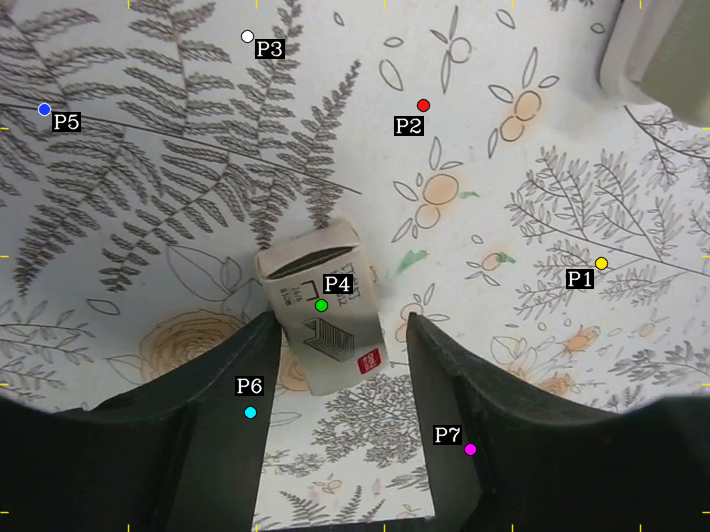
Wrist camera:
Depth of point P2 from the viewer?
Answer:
12.5 cm
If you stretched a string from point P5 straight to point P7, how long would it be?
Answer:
11.3 cm
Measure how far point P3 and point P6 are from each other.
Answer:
8.9 cm
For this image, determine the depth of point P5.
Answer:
9.7 cm
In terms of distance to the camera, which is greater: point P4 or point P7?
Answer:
Point P4
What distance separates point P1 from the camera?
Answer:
19.0 cm
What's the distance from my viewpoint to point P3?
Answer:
10.2 cm
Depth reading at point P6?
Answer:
10.4 cm
